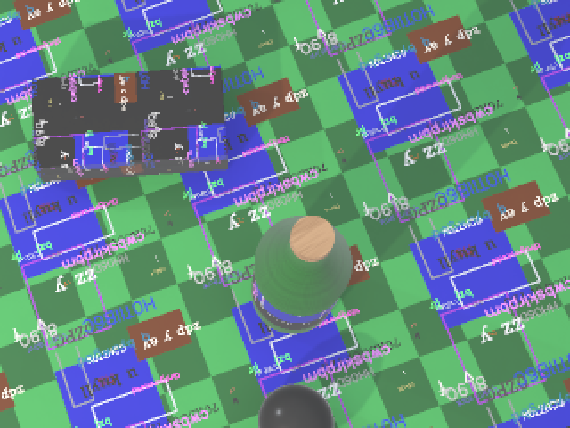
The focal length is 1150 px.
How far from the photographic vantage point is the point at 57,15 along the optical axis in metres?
1.154

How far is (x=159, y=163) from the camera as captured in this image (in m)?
1.081

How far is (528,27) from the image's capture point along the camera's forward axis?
3.839ft

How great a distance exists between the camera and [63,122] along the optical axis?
1.071m

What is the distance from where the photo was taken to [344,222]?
1.124 meters

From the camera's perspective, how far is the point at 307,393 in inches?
40.84

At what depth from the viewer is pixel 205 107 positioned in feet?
3.540

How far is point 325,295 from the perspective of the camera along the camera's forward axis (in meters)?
0.906

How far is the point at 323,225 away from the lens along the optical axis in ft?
2.675
